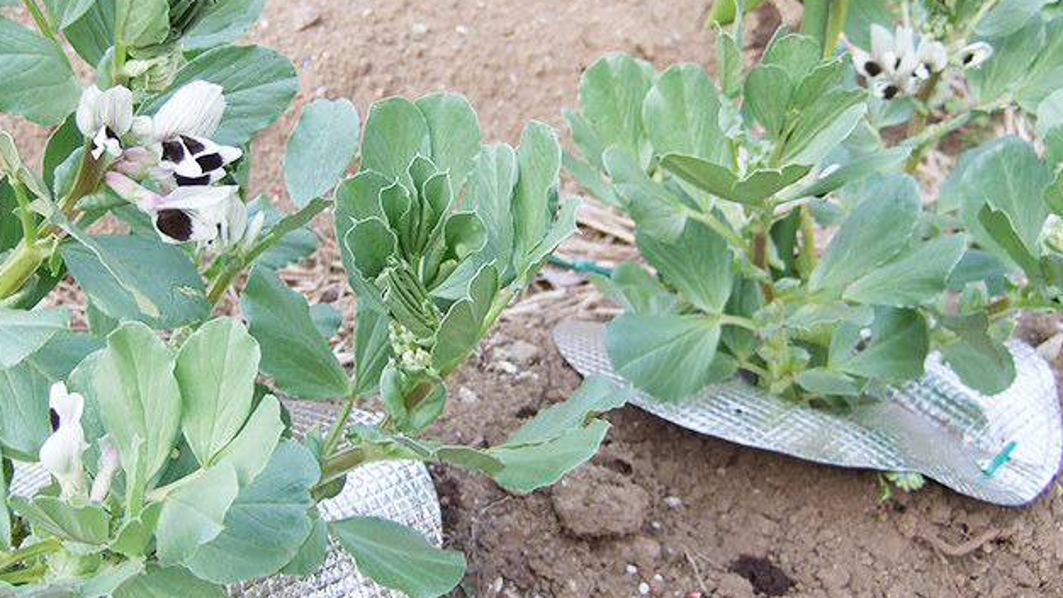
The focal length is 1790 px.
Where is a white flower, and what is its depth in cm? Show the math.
Location: (175, 206)
Edge pixels: (106, 182), (216, 218)
Size in pixels = √((216 - 106)² + (218 - 182)²) = 116 px
Physical size ≈ 4.6 cm
Depth = focal length × physical size / size in pixels = 1790 × 4.6 / 116 = 71.0 cm
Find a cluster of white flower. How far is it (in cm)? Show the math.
Location: (170, 162)
Edge pixels: (94, 87), (248, 243)
Size in pixels = √((248 - 94)² + (243 - 87)²) = 219 px
Physical size ≈ 8.7 cm
Depth = focal length × physical size / size in pixels = 1790 × 8.7 / 219 = 71.1 cm
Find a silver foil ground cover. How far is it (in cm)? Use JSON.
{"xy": [880, 427], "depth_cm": 105.1}
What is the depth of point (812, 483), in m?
1.055
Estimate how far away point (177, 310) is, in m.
0.736
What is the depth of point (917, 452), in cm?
103.1
